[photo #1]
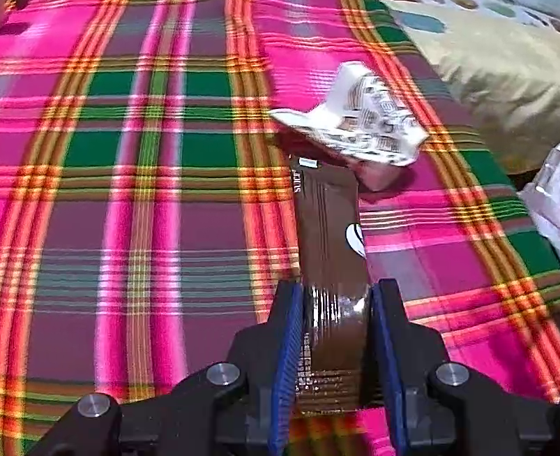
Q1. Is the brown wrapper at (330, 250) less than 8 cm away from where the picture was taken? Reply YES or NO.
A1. NO

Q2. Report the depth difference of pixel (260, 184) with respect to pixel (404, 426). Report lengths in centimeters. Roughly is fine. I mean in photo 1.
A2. 18 cm

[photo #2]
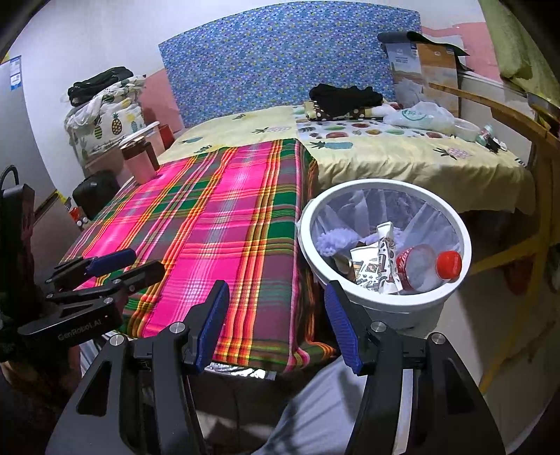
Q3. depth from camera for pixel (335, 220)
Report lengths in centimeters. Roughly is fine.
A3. 35 cm

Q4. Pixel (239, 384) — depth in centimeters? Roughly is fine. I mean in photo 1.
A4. 8 cm

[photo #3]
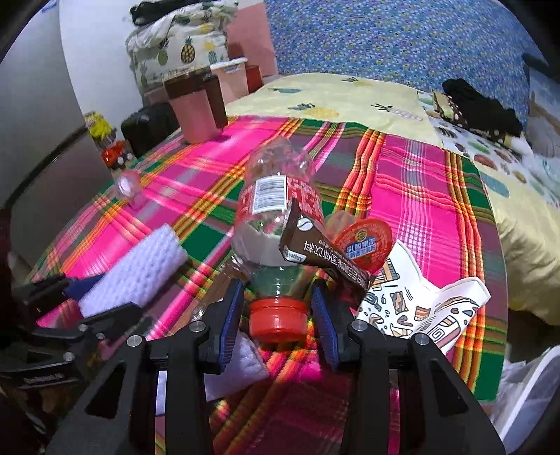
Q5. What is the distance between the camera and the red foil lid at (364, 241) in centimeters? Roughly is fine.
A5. 13 cm

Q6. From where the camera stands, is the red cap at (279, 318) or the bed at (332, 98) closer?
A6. the red cap

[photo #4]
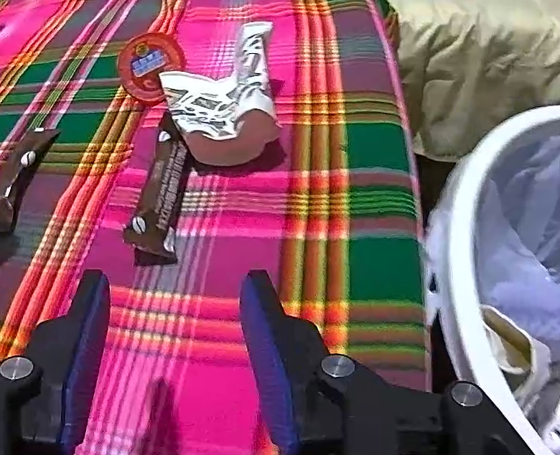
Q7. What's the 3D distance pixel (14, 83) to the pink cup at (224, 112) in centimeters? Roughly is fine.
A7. 23 cm

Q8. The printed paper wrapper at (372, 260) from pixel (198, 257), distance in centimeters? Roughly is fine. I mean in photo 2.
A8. 23 cm

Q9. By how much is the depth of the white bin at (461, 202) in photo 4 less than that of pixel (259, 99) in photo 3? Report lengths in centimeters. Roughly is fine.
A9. 57 cm

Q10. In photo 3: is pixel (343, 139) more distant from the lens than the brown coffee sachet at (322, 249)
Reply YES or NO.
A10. YES

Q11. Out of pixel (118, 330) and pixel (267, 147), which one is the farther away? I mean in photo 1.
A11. pixel (267, 147)

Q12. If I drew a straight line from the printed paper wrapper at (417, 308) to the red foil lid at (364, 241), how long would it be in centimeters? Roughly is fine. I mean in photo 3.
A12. 6 cm

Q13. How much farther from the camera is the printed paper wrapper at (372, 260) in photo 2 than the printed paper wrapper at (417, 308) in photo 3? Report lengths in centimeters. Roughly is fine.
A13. 14 cm

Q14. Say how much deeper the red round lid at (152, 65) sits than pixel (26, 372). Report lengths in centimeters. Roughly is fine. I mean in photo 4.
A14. 19 cm

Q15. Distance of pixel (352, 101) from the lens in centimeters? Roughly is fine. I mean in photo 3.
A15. 66 cm

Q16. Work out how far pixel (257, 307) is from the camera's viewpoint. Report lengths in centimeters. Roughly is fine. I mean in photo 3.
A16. 10 cm

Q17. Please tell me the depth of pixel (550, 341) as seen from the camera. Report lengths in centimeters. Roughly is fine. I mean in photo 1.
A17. 19 cm

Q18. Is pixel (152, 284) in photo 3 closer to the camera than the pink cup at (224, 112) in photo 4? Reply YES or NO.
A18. YES

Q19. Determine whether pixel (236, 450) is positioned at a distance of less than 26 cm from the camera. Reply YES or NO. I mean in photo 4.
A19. YES

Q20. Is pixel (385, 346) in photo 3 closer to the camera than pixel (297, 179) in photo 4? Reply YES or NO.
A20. YES

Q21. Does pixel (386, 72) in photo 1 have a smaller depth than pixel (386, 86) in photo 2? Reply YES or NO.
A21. YES

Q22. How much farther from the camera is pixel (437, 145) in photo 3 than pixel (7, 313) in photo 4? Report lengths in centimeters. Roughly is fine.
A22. 23 cm

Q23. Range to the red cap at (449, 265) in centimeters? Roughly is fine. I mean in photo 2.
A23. 17 cm

